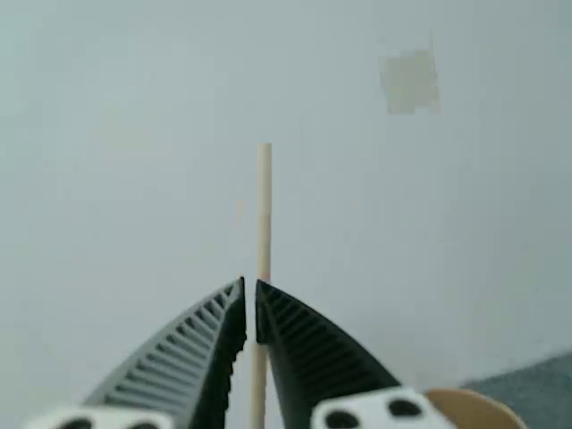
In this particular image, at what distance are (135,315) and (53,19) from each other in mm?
270

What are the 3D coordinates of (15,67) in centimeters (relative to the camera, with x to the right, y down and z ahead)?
(-21.0, -11.4, 32.7)

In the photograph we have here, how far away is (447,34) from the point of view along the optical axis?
14.98 inches

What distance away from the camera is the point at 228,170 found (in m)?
0.376

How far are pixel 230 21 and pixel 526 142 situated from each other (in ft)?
1.047

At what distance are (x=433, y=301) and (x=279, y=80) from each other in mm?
288

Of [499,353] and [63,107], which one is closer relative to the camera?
[63,107]

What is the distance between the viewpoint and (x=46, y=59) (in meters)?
0.330

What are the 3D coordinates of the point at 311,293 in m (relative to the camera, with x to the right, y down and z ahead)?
(0.036, 0.088, 0.423)

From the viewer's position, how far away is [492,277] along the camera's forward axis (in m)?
0.451

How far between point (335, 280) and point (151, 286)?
0.609 ft

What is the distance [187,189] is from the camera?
1.231 feet

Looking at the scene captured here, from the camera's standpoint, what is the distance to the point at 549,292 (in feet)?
1.527

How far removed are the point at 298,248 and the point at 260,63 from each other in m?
0.179

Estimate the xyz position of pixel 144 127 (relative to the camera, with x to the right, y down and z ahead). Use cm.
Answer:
(-11.6, -7.2, 35.4)

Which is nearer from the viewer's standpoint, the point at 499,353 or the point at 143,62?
the point at 143,62

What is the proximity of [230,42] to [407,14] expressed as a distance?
16.4 cm

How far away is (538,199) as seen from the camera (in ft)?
1.434

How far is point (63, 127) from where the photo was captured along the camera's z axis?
0.344 m

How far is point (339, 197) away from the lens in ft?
1.313
